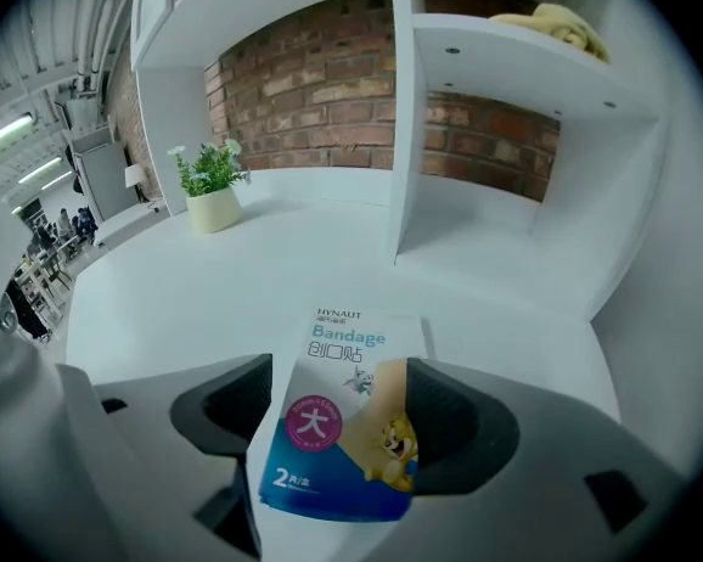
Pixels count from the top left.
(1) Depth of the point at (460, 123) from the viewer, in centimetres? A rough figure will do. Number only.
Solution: 29
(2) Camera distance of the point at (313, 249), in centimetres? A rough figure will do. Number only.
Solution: 25
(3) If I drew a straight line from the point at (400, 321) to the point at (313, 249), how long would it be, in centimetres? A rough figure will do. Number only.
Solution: 16
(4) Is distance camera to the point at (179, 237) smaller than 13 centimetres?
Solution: no
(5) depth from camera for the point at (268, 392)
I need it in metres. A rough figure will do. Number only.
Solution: 0.08
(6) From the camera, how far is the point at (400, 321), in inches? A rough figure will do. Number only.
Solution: 6
